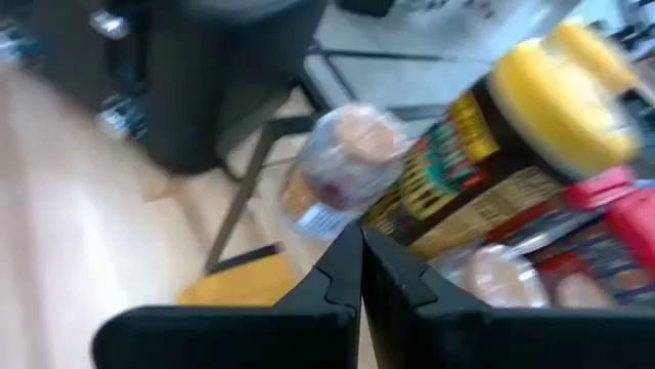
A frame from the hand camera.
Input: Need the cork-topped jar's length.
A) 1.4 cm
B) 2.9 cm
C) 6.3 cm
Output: C
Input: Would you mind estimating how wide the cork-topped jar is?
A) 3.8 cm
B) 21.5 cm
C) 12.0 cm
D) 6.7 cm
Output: A
